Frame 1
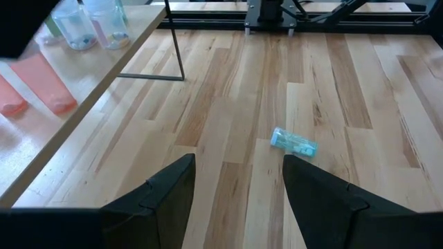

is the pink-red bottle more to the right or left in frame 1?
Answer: Left.
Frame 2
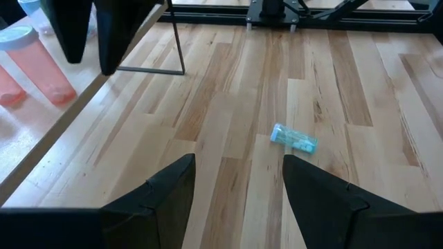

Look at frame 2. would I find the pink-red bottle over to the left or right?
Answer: Left.
